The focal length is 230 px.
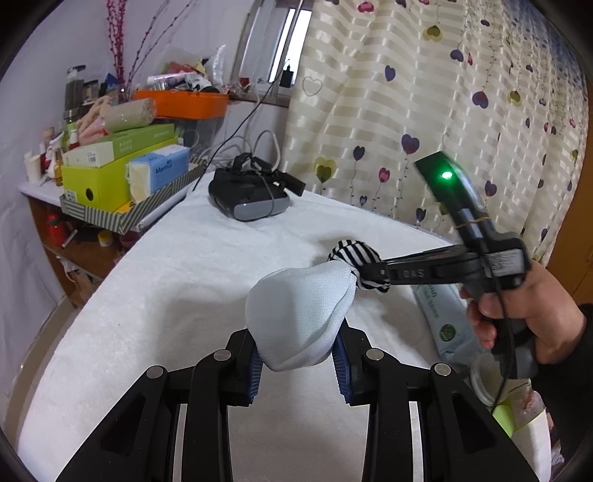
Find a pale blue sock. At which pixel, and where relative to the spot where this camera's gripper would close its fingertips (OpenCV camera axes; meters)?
(300,315), offset (0.002, -0.008, -0.038)

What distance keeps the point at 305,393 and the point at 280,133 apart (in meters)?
0.688

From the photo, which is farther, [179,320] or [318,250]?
[318,250]

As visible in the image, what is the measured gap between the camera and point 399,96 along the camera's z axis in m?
0.508

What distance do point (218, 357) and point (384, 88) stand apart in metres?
0.702

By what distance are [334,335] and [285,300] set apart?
0.026m

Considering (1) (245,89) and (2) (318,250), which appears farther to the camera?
(1) (245,89)

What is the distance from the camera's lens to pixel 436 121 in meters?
0.505

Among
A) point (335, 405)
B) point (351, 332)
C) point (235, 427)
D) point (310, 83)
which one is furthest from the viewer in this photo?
point (310, 83)

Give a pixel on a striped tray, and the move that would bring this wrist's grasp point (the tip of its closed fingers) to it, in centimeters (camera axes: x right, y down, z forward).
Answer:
[122,219], offset (-26.7, -8.5, 14.7)

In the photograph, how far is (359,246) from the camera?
0.257 metres

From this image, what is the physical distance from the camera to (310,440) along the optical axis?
14.4cm

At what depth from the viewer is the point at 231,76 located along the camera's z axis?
0.569 metres

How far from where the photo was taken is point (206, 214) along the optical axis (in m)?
0.368

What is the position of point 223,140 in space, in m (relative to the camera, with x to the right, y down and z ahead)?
(-0.242, -0.373, 0.673)

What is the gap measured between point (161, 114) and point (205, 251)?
480mm

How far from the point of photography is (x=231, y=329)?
21.7 centimetres

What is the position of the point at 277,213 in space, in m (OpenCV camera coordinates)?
(-0.034, -0.071, 0.422)

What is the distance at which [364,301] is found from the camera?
0.295 metres
